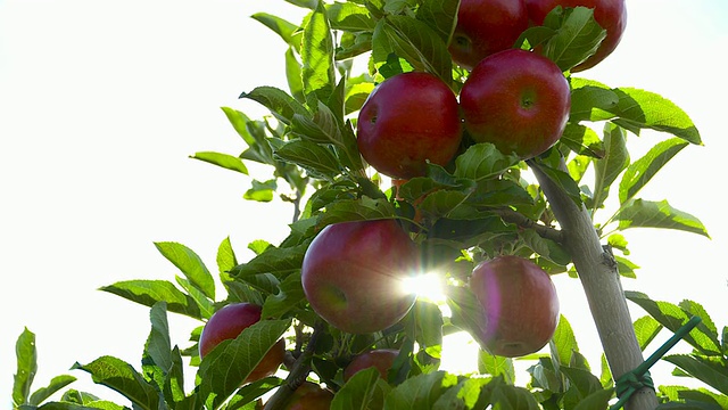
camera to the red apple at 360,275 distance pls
The red apple at 360,275 lies at roughly 24.6 in from the camera.
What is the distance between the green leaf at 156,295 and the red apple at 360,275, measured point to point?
From the green leaf at 156,295 to the red apple at 360,275 it is 10.8 in.
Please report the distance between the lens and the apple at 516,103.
The estimated depth of the apple at 516,103 from the camera is 24.9 in.
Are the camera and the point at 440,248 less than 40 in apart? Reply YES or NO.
YES
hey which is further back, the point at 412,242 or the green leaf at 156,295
Of the two, the point at 412,242 and the green leaf at 156,295, the farther is the green leaf at 156,295.
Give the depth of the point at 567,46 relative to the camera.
The depth of the point at 567,46 is 25.6 in.
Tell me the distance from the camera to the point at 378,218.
The distance from the camera to the point at 378,218 comes out to 24.8 in.
